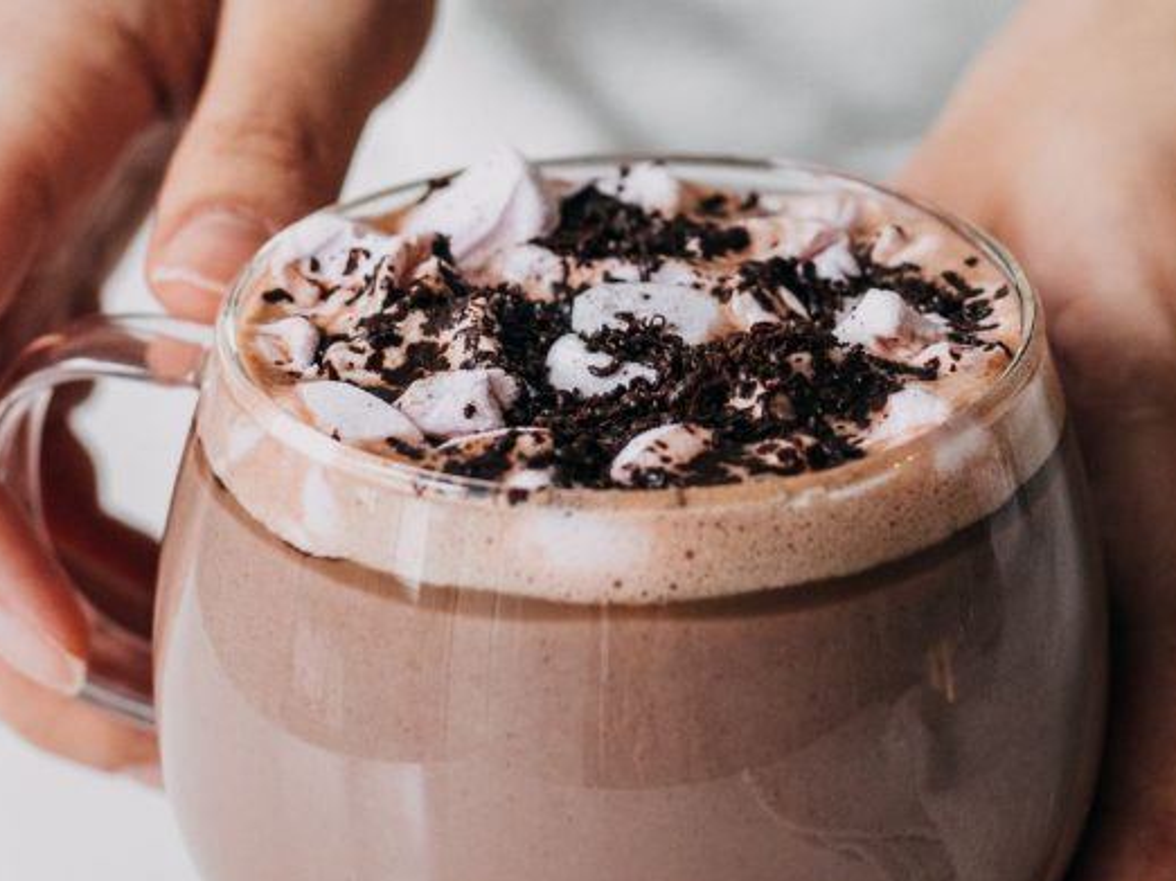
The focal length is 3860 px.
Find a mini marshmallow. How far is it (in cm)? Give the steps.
Position in the image: (645, 307)
Endpoints: (573, 305), (719, 312)
Apparent span = √((719 - 573)² + (312 - 305)²) = 146 px
True span ≈ 1.7 cm
Distance from the camera = focal length × true span / apparent span = 3860 × 1.7 / 146 = 44.9 cm
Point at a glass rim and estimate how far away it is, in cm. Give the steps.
Position in the image: (629, 499)
Endpoints: (208, 381), (1039, 341)
Apparent span = √((1039 - 208)² + (381 - 341)²) = 832 px
True span ≈ 9.0 cm
Distance from the camera = focal length × true span / apparent span = 3860 × 9.0 / 832 = 41.8 cm
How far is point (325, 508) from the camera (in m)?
0.411
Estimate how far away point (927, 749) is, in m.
0.420
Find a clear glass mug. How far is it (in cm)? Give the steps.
Position in the image: (611, 710)
Endpoints: (95, 665), (1091, 767)
Apparent span = √((1091 - 95)² + (767 - 665)²) = 1001 px
True span ≈ 10.9 cm
Distance from the camera = focal length × true span / apparent span = 3860 × 10.9 / 1001 = 42.0 cm
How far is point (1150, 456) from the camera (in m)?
0.489
